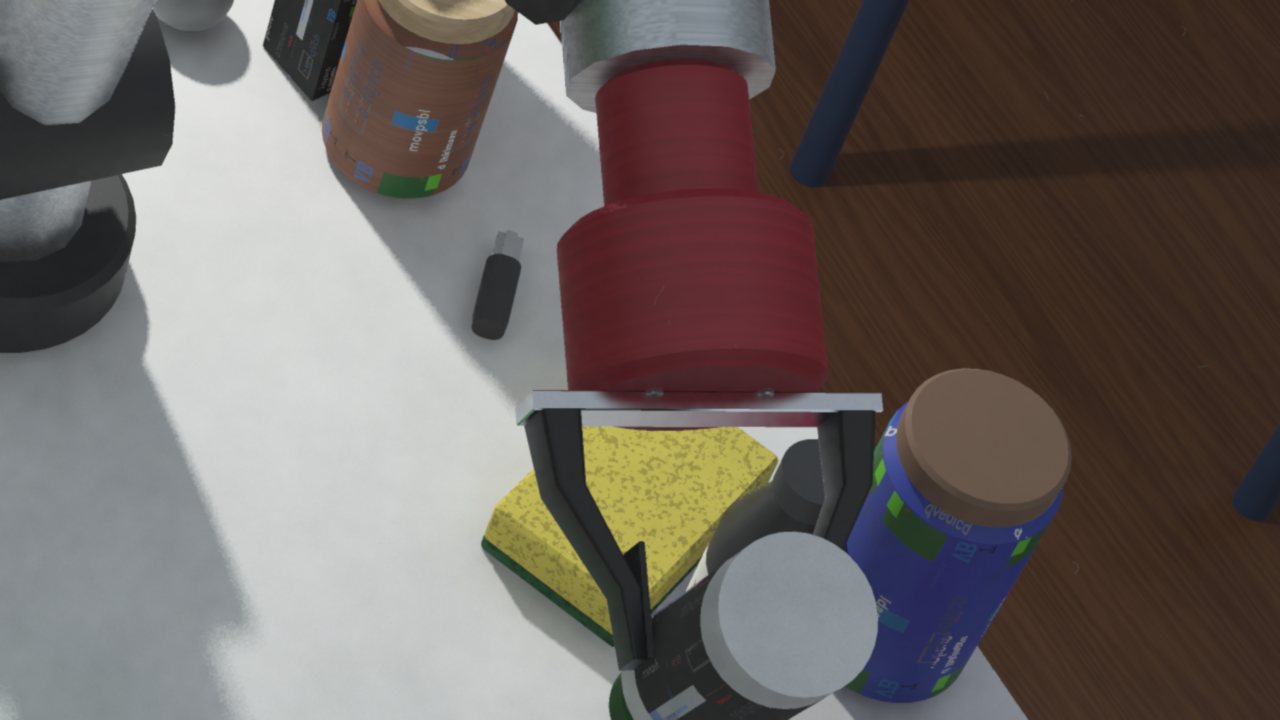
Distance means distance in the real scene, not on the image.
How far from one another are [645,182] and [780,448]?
0.520 m

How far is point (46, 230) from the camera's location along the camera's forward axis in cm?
150.1

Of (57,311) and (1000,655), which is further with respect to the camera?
(1000,655)

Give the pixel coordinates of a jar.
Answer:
(952, 523)

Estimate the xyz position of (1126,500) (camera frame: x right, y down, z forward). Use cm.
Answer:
(32.3, 9.3, 249.7)

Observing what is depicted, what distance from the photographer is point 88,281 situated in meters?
1.514

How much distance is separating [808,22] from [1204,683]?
1.905ft

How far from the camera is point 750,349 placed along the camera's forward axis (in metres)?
1.061

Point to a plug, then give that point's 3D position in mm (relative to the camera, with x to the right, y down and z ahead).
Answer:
(498, 287), at (-60, -31, 1595)

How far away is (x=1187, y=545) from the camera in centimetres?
248.7

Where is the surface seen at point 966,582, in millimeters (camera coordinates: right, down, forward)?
(127, 86, 1458)

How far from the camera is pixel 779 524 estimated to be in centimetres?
139.3

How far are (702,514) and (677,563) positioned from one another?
2.8 cm

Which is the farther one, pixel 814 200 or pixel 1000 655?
pixel 814 200

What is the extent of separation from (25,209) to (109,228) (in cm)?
5.5

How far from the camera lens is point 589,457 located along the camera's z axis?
60.37 inches

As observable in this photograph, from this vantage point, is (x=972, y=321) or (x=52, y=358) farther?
(x=972, y=321)

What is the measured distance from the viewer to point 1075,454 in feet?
8.236

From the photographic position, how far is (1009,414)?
145.4 cm
